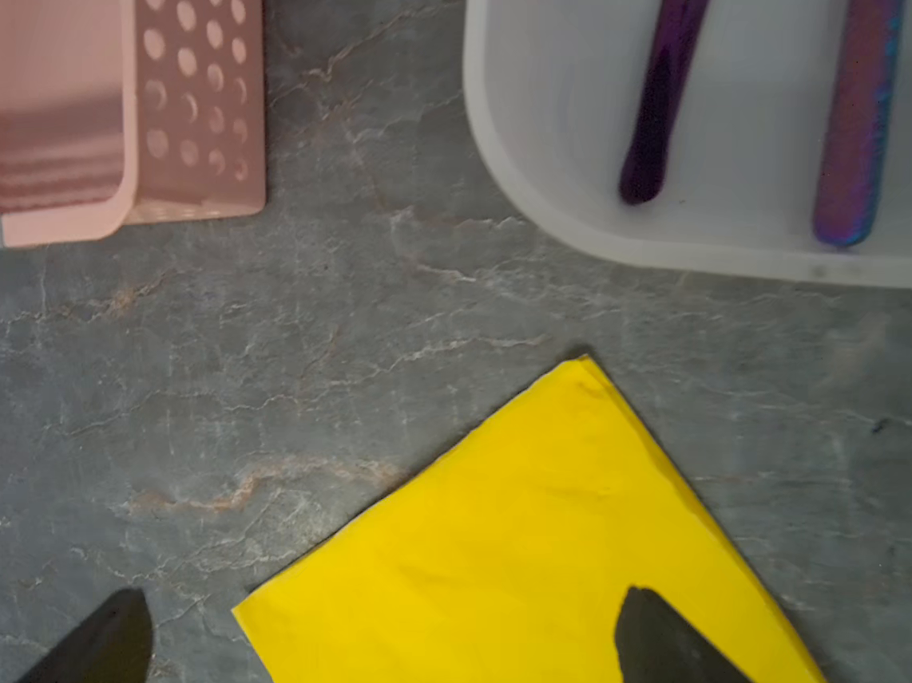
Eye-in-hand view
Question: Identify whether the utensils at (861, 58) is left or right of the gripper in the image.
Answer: For the utensils at (861, 58), it's right.

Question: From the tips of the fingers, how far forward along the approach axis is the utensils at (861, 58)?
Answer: The utensils at (861, 58): 3.9 inches.

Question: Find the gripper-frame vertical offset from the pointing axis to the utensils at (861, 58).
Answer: It's 3.1 inches up.

